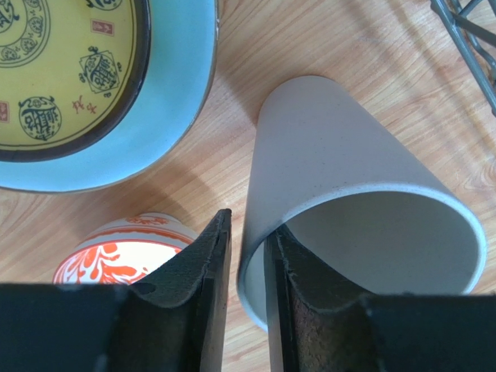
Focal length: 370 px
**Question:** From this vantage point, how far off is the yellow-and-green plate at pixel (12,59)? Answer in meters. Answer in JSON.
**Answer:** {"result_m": 0.177}

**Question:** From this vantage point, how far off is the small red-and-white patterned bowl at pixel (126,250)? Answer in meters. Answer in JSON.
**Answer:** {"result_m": 0.214}

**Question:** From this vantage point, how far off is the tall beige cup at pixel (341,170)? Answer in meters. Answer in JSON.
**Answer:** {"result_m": 0.125}

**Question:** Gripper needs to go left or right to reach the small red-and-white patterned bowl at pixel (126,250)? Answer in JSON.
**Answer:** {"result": "left"}

